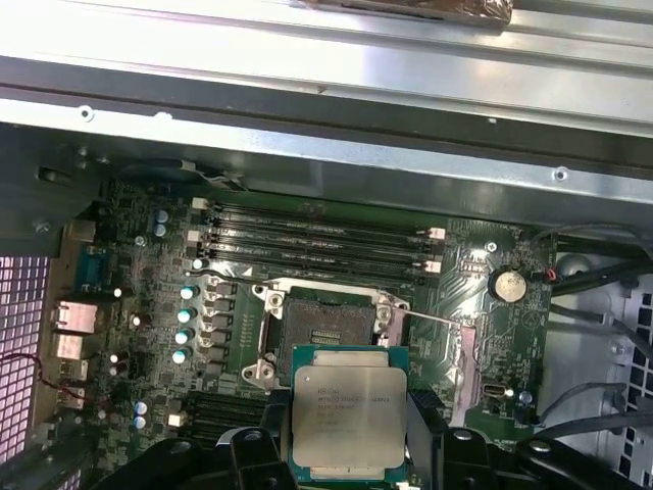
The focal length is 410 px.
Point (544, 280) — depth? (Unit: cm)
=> 25.3
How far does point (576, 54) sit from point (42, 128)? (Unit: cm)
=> 33.2
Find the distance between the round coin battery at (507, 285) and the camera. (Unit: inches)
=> 10.2
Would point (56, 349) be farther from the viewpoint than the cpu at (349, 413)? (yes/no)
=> yes
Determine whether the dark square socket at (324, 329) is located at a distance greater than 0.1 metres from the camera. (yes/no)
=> yes
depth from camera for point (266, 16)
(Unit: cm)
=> 28.9
